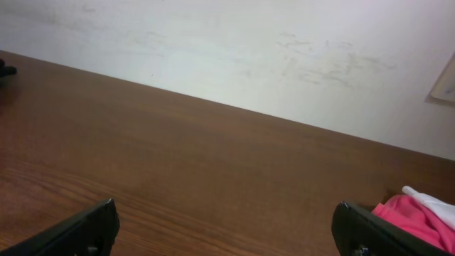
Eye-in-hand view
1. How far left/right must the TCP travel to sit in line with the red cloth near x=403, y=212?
27.0 cm right or so.
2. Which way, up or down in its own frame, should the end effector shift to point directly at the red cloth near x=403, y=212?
The gripper should go down.
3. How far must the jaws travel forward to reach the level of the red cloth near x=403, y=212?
Approximately 19.4 cm.
